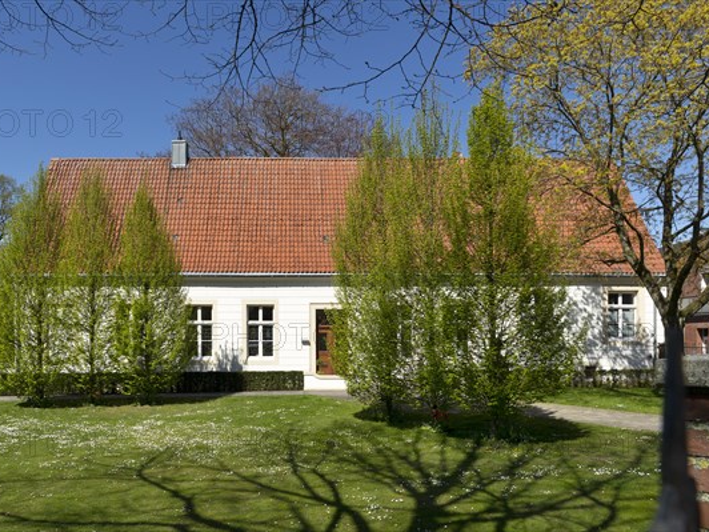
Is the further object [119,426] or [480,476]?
[119,426]

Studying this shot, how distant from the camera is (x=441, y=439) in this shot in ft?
43.3

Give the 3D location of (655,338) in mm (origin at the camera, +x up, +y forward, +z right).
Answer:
(-2604, 24248, 10870)

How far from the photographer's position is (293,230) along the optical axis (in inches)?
991

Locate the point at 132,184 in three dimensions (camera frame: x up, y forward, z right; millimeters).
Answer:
(3262, 26321, -8903)

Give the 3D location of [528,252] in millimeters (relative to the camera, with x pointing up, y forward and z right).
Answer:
(249, 12449, 3245)

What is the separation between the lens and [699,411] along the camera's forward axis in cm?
321

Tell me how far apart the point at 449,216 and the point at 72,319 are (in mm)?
12784

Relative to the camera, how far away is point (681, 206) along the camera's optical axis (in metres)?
17.3

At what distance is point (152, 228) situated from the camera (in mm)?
20358

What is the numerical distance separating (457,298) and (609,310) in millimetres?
13958

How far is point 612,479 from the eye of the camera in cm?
941

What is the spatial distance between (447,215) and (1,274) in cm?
1421

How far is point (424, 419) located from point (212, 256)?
37.6ft

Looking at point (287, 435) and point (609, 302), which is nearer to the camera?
point (287, 435)

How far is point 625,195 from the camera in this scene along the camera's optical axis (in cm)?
1897

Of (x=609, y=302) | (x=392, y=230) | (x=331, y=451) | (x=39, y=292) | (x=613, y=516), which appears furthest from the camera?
(x=609, y=302)

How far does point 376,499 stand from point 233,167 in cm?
2044

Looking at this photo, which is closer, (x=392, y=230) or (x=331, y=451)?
(x=331, y=451)

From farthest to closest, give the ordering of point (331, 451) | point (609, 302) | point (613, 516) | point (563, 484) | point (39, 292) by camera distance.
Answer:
point (609, 302) → point (39, 292) → point (331, 451) → point (563, 484) → point (613, 516)

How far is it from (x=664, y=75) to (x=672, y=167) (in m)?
2.24

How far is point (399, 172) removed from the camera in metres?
15.0

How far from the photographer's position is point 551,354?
12.3 meters
